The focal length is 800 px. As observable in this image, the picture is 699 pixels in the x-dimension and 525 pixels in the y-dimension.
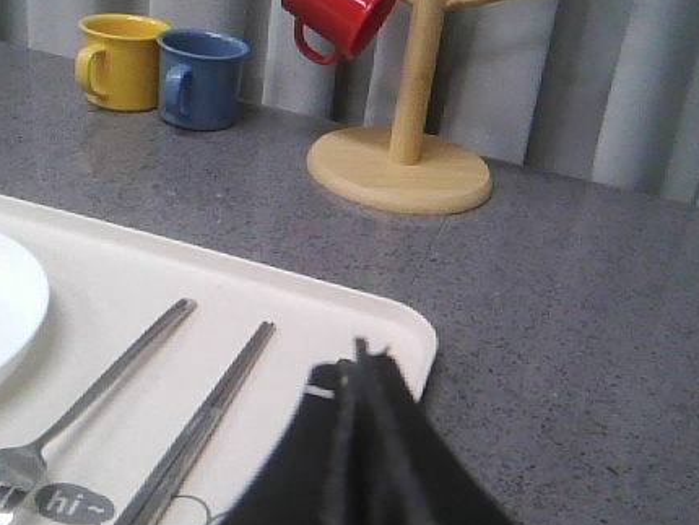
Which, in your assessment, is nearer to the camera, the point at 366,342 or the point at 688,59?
the point at 366,342

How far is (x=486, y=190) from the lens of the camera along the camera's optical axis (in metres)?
0.61

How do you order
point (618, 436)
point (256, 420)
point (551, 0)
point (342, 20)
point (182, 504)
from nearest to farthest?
1. point (182, 504)
2. point (256, 420)
3. point (618, 436)
4. point (342, 20)
5. point (551, 0)

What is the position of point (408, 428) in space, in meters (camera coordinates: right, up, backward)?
(0.007, -0.019, -0.093)

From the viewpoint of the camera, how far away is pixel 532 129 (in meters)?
0.69

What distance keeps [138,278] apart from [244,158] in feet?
0.65

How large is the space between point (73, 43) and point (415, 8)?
38.6cm

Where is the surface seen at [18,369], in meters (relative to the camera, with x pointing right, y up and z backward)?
(-0.151, -0.048, -0.370)

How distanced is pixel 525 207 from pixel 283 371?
11.26 inches

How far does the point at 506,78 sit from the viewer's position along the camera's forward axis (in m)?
0.66

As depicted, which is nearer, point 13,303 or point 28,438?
point 28,438

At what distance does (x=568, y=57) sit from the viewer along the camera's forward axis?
0.66 meters

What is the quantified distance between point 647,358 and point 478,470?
0.491ft

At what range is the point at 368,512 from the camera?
90mm

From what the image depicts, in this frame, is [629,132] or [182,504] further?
[629,132]

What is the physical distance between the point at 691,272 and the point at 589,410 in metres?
0.20

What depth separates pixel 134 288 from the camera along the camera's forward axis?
0.44m

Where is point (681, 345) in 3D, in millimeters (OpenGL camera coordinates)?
(192, -47, -473)

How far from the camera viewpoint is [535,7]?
2.043 ft

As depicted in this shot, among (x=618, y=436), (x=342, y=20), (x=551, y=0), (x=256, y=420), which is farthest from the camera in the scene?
(x=551, y=0)

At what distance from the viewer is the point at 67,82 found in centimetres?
71.3

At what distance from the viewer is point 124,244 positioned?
47.0 centimetres

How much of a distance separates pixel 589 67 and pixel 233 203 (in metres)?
0.33
